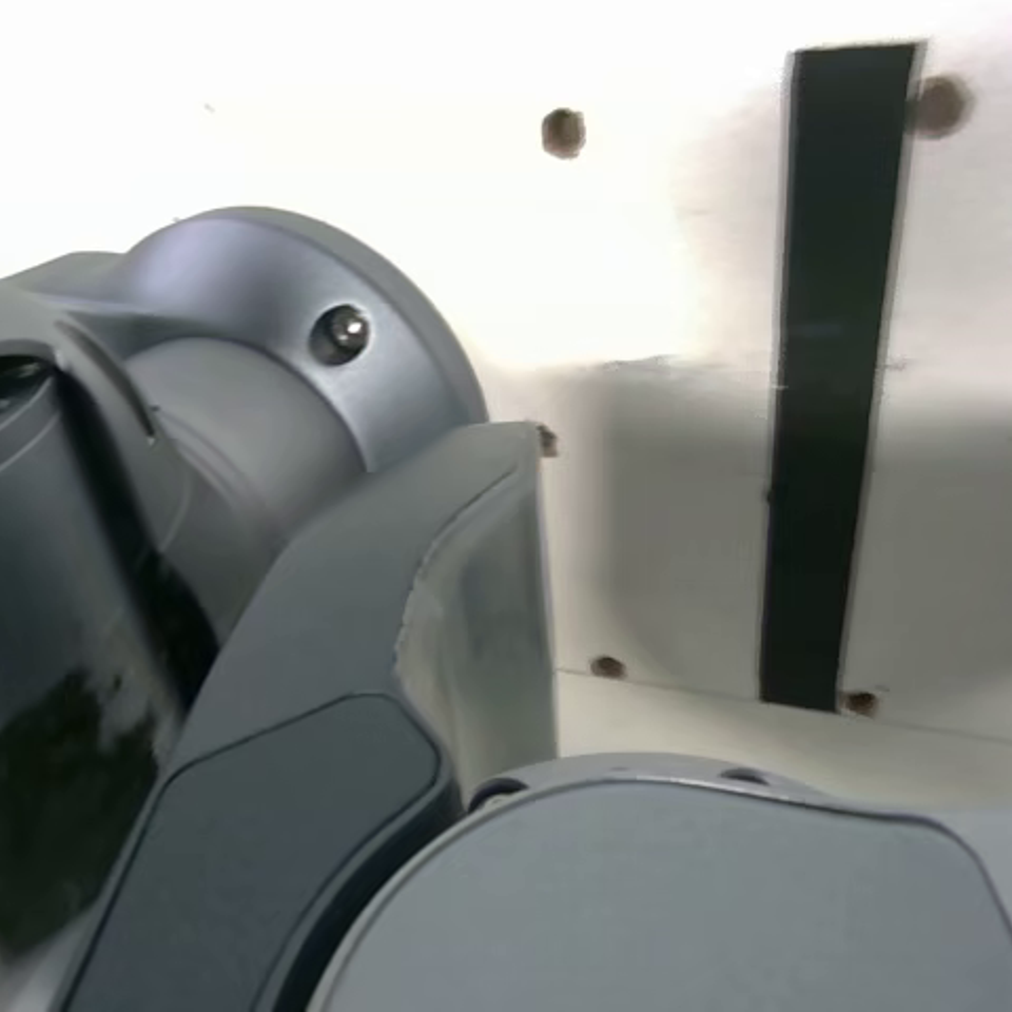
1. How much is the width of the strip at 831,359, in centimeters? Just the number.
2.0
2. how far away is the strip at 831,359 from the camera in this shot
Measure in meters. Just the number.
0.161
